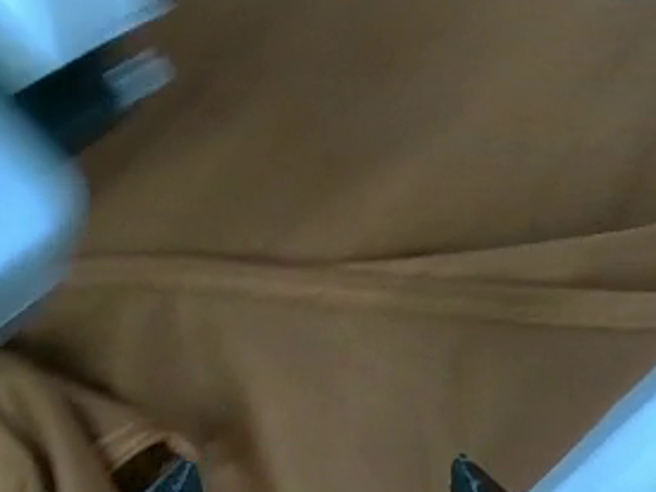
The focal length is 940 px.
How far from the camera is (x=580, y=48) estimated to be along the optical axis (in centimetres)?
22.8

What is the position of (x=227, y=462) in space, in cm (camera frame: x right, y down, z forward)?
(-2.6, 5.5, 23.5)

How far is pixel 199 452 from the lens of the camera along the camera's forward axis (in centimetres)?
23.6

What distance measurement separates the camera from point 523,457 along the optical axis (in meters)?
0.220

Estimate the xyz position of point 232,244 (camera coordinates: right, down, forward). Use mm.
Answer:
(-24, 0, 240)

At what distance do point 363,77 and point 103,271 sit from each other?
83mm

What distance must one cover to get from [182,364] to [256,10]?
92 millimetres

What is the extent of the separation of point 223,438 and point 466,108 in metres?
0.102

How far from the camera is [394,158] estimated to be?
235 mm

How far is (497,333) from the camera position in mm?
224

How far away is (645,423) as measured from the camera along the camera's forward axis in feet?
0.709

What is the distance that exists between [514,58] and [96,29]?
0.495 feet

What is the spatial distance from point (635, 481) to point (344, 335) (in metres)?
0.078

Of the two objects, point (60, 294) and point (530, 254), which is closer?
point (530, 254)

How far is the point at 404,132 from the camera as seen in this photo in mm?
235

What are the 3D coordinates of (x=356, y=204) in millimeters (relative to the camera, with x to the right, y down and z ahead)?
(7, -10, 235)

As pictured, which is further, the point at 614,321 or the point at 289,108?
the point at 289,108

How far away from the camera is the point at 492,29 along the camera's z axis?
233 mm

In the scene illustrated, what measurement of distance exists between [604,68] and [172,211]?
0.367ft

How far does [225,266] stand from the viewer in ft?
0.786
